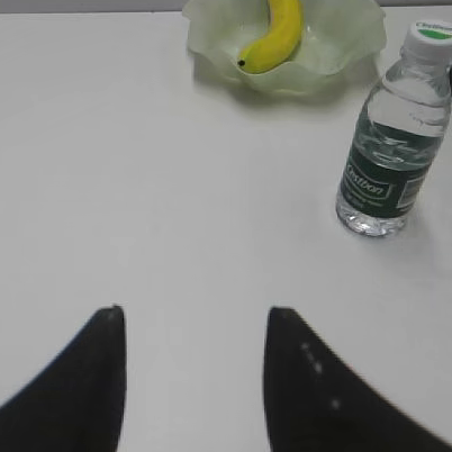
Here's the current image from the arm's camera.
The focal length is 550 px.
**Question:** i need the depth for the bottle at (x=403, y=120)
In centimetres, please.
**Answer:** approx. 35.8cm

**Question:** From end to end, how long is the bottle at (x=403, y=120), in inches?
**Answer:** approx. 6.6in

